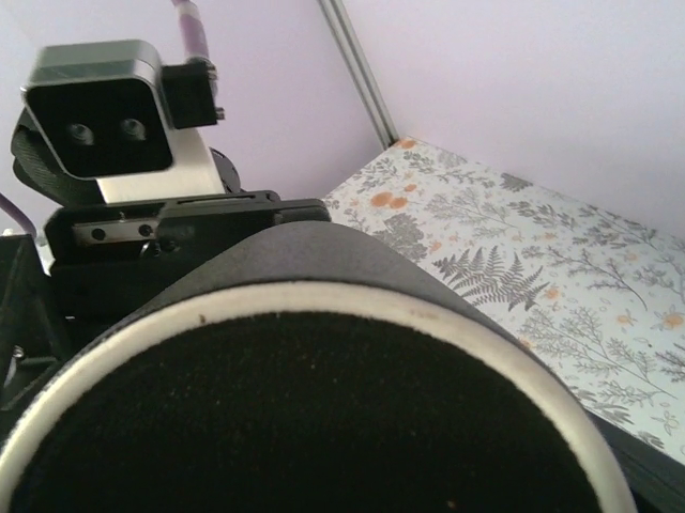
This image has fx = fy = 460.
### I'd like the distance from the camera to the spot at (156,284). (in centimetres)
18.9 cm from the camera.

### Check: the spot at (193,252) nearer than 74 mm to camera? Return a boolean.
false

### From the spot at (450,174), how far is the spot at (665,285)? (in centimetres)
About 37.1 cm, straight-line.

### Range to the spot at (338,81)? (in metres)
About 0.888 m from the camera.

